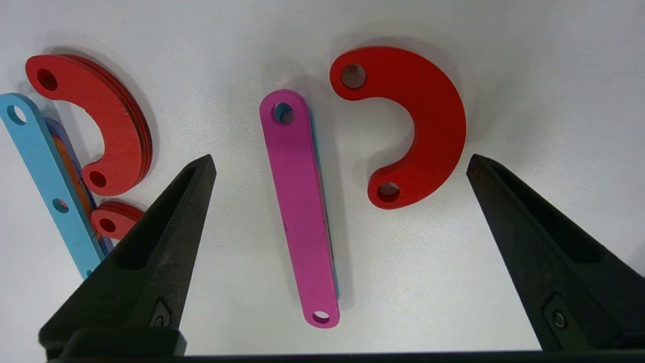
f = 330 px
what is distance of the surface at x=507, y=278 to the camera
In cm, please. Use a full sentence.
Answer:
The camera sees the surface at x=507, y=278 at a depth of 15.5 cm.
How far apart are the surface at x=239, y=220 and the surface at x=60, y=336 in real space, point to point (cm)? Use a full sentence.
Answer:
Between the surface at x=239, y=220 and the surface at x=60, y=336, the distance is 11.1 cm.
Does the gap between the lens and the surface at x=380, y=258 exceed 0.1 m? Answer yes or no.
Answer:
Yes
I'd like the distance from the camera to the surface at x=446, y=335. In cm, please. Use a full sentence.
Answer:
From the lens, the surface at x=446, y=335 is about 17.9 cm away.
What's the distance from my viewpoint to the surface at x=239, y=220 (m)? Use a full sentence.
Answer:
The range from the camera to the surface at x=239, y=220 is 0.171 m.
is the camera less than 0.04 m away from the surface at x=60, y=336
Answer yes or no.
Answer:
No
